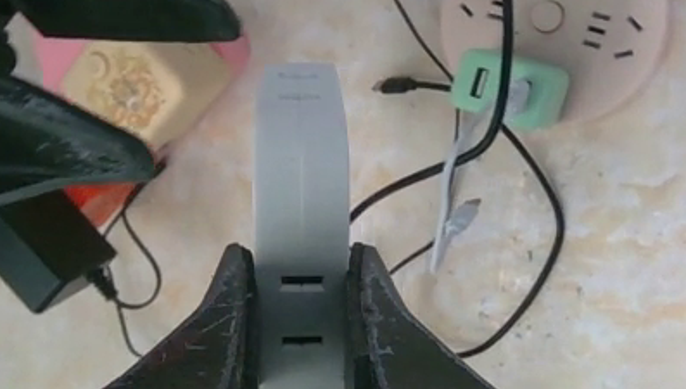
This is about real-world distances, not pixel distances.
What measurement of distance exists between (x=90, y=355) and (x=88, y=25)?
1.213 ft

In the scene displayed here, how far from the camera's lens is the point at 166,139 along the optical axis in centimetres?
39.8

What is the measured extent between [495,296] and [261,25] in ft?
0.663

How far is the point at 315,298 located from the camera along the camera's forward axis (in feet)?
0.423

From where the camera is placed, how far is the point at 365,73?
40.9cm

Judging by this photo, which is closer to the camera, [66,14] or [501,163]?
[66,14]

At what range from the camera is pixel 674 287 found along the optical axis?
352 mm

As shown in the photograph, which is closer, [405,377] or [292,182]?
[405,377]

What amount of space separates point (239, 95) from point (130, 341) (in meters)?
0.185

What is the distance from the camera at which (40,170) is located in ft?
0.581

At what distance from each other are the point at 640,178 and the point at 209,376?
1.017 feet

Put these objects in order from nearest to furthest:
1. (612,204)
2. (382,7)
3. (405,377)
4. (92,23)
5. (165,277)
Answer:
(405,377) < (92,23) < (612,204) < (382,7) < (165,277)

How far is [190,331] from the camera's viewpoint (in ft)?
0.341

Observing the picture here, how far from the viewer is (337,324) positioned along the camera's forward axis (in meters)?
0.131

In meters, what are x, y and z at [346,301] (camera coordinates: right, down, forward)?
(0.001, 0.018, 0.127)

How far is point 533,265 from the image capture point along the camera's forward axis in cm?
38.0

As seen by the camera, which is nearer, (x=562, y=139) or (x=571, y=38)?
(x=571, y=38)

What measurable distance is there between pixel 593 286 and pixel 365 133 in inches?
5.59

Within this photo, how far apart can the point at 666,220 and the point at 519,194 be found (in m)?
0.069

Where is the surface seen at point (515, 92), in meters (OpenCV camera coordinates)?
(0.068, -0.040, 0.293)

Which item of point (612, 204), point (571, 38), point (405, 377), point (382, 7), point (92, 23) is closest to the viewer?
point (405, 377)

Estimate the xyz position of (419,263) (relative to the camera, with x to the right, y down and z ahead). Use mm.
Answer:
(41, 37, 407)

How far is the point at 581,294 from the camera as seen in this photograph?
14.63 inches
